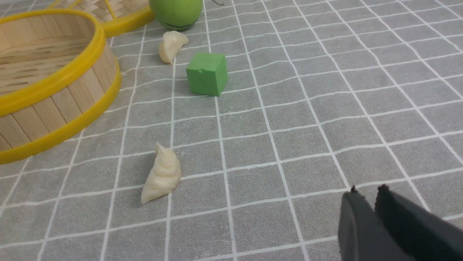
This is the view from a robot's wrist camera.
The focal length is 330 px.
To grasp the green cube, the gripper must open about 0.05 meters.
